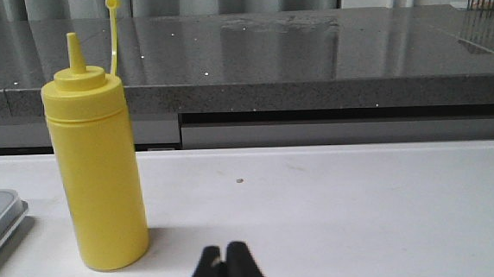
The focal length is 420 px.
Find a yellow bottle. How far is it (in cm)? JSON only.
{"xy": [84, 100], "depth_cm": 29.9}
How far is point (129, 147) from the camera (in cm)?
34.1
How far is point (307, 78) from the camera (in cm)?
53.5
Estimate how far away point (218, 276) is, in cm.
9.4
